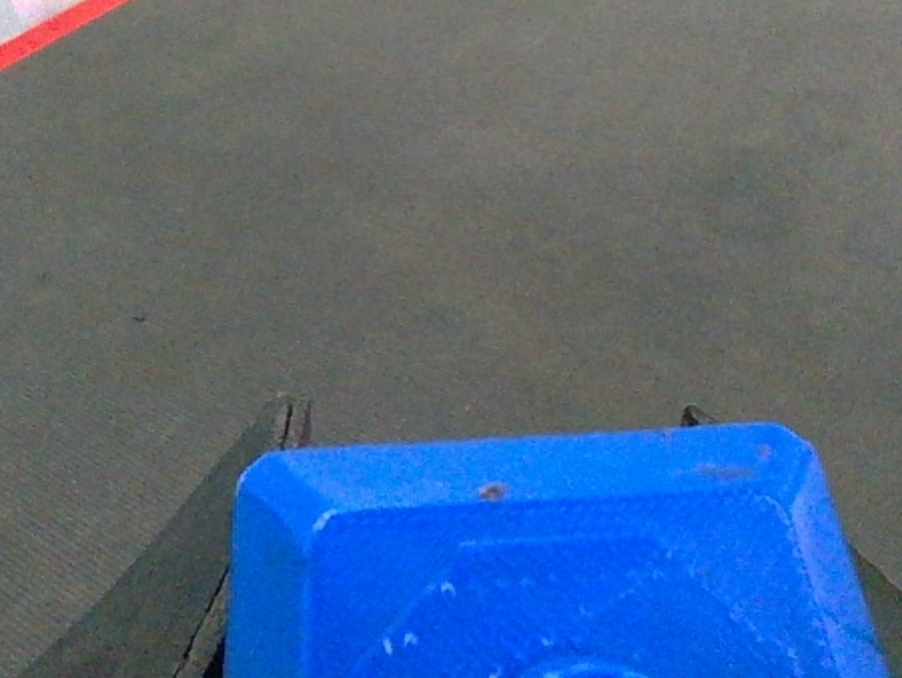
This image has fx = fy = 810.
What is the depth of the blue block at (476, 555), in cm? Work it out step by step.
Physical span ≈ 4.8 cm
Edge pixels: (233, 555), (848, 555)
Span in the image = 848 − 233 = 615 px
Depth = focal length × physical span ÷ span in the image = 810 × 4.8 ÷ 615 = 6.3 cm
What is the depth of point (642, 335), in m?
0.38
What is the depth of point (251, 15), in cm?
67.5
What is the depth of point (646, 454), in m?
0.07
